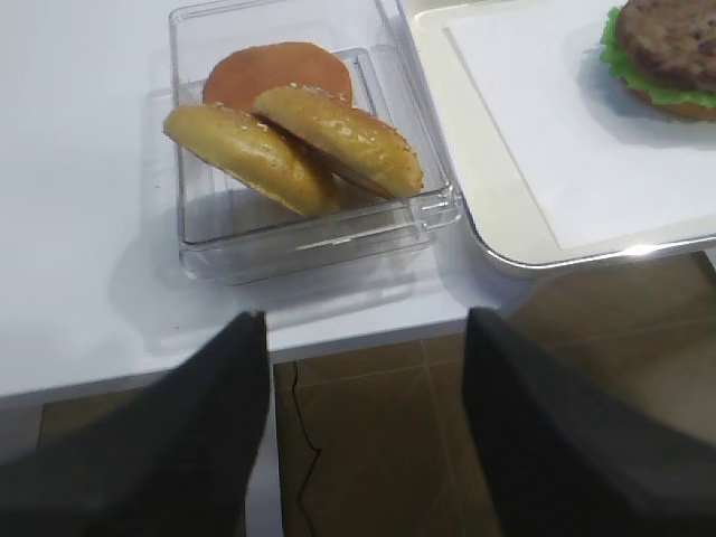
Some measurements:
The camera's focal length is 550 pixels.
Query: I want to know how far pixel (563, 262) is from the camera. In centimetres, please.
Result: 28 cm.
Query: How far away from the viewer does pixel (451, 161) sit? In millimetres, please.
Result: 309 mm.
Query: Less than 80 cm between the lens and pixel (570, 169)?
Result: Yes.
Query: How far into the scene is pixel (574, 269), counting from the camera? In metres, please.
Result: 0.28 m.
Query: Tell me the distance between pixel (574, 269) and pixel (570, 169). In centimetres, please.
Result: 9 cm.
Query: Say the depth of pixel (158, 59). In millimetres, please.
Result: 430 mm.
